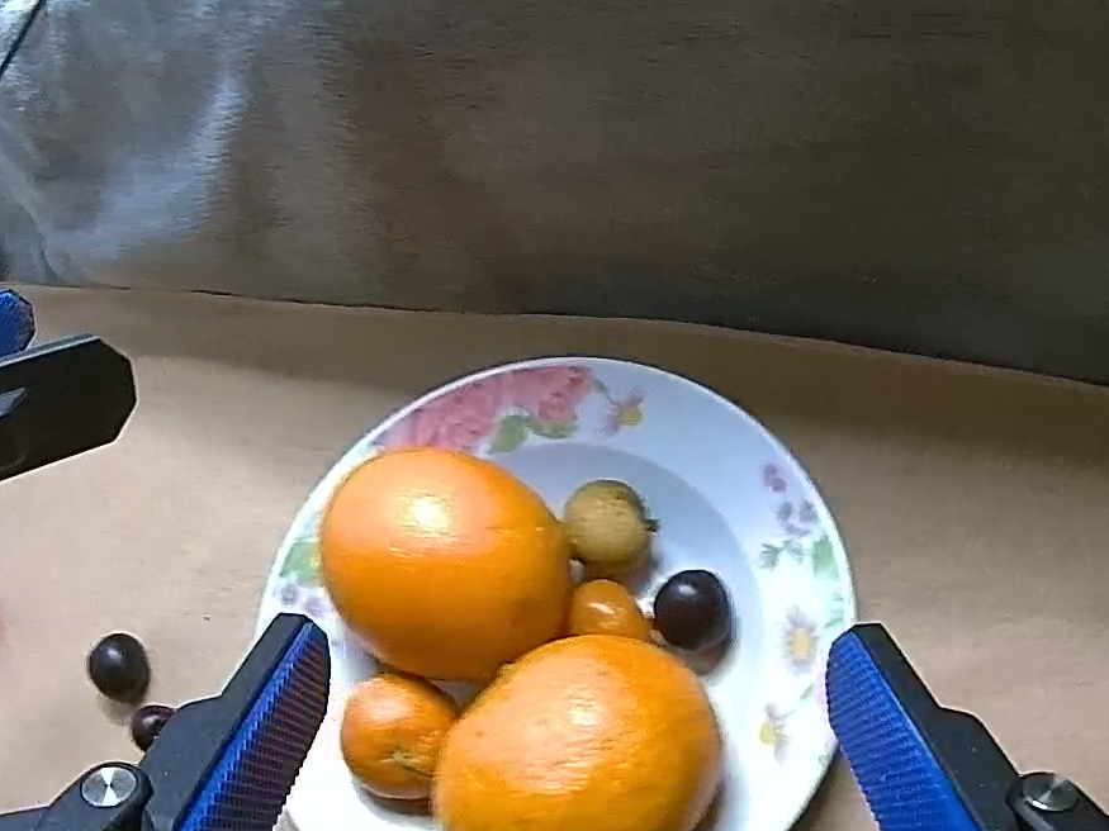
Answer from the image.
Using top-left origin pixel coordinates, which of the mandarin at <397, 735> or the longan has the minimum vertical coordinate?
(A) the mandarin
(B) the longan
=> (B) the longan
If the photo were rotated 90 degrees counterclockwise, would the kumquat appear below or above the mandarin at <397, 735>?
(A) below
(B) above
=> (B) above
